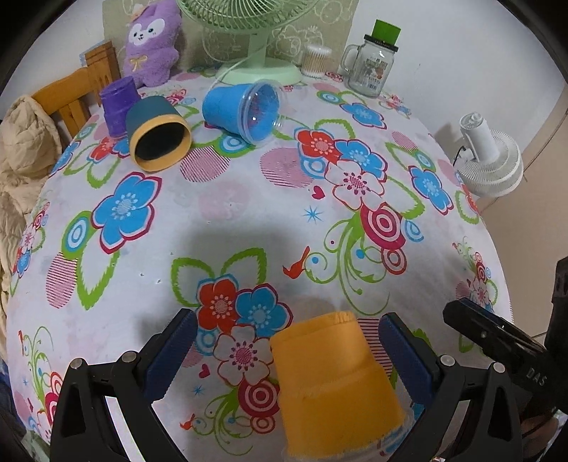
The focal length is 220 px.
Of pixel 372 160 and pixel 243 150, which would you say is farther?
pixel 372 160

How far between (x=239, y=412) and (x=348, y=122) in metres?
0.372

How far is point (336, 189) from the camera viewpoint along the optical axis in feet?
0.698

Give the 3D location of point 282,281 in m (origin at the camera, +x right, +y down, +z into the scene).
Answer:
(-0.003, 0.025, 0.163)

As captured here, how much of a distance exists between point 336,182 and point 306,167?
3.5 centimetres

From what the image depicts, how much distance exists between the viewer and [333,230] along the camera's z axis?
190mm

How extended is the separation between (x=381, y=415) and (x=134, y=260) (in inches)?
7.95

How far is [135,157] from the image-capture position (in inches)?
6.46

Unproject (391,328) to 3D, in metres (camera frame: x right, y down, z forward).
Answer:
(0.052, 0.040, 0.094)

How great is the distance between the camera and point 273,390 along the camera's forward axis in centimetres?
12.7

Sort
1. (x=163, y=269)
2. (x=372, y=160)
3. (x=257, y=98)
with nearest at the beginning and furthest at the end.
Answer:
(x=163, y=269)
(x=257, y=98)
(x=372, y=160)

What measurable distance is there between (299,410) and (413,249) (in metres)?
0.182

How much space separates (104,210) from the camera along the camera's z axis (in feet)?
0.544

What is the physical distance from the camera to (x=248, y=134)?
19.8 centimetres

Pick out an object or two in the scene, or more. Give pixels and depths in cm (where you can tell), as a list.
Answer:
- orange cup (332, 384): 8.6 cm
- plush toy (151, 46)
- green fan (256, 36)
- glass jar (373, 68)
- blue cup (241, 112): 17.8 cm
- purple cup (117, 105)

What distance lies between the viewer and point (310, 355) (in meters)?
0.096

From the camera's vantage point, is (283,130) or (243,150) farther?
(283,130)

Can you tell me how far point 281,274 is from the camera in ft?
0.543
